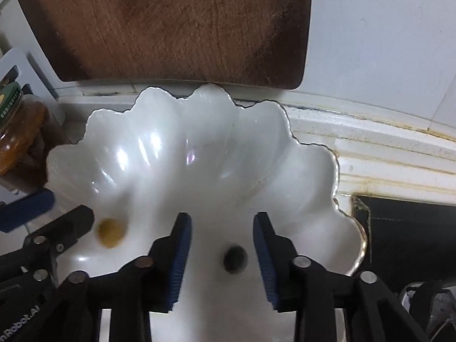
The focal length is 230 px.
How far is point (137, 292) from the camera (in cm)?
6.2
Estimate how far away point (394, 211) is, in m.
0.18
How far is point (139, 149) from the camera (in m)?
0.23
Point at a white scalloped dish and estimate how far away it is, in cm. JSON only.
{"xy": [163, 98], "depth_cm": 21.6}
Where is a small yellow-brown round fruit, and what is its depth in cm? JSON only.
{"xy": [112, 232], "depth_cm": 19.2}
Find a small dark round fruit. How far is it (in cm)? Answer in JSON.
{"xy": [235, 259], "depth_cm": 17.9}
